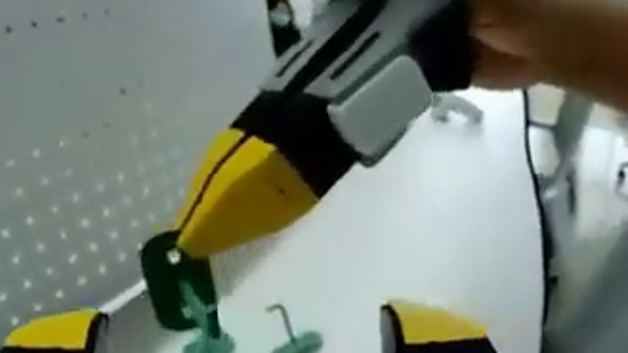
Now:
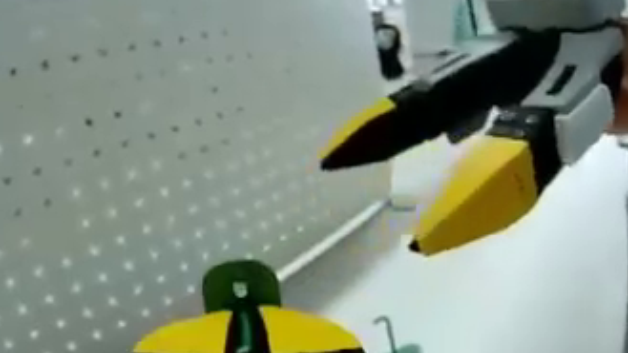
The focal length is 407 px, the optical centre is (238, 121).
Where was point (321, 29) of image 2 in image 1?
[211, 9]
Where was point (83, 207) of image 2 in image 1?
out of view
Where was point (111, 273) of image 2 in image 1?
[1, 268]
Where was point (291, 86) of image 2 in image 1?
[177, 68]
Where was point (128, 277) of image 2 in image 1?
[18, 271]
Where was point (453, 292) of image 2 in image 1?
[353, 275]
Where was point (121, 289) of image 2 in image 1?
[12, 283]
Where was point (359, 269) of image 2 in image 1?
[256, 253]
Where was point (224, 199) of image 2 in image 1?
[110, 186]
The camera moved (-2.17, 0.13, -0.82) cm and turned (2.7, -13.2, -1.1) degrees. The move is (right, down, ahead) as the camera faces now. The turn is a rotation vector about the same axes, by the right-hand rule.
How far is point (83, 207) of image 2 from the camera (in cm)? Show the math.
Same point in image 1: out of view, so can't triangulate
Depth ≈ 30.3 cm
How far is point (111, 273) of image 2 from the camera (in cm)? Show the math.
Same point in image 1: (1, 268)
Lens distortion: too large to triangulate
Depth ≈ 31.7 cm
